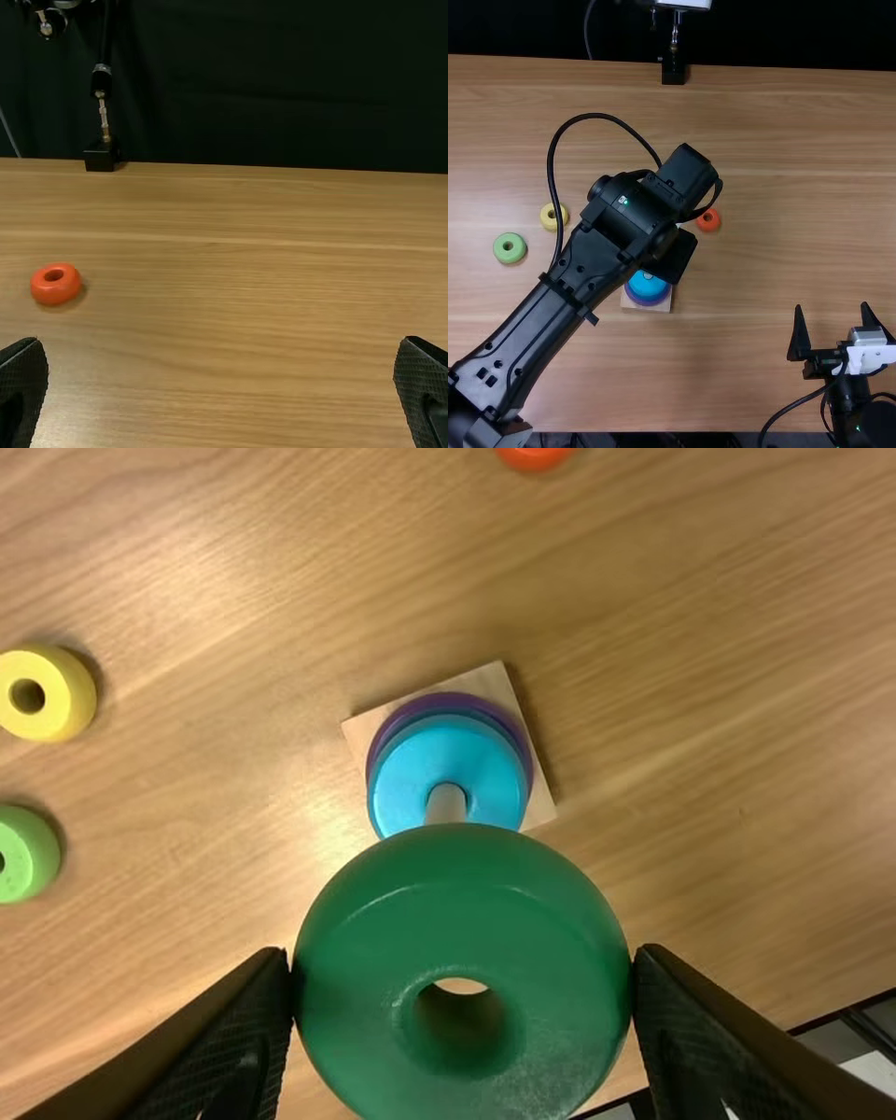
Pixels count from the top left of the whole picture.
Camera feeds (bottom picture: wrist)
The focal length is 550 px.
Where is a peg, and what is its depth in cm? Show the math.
Location: (444, 807)
Edge pixels: (427, 803), (465, 803)
Apparent size = 465 - 427 = 38 px
True size ≈ 1.3 cm
Distance from the camera = focal length × true size / apparent size = 550 × 1.3 / 38 = 18.8 cm
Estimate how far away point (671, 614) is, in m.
0.27
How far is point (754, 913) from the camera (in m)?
0.31
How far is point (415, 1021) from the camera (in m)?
0.09
